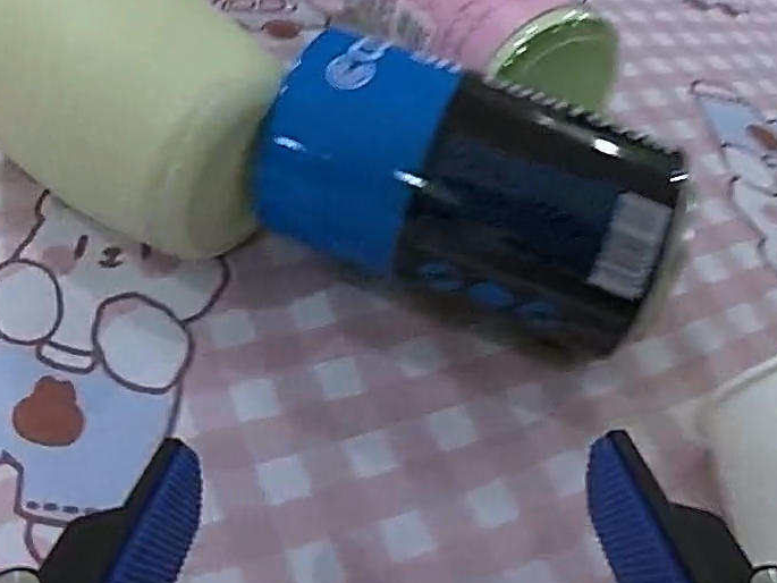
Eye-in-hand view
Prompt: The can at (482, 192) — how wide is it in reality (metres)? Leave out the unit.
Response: 0.059

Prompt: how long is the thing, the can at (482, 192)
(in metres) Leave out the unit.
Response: 0.111

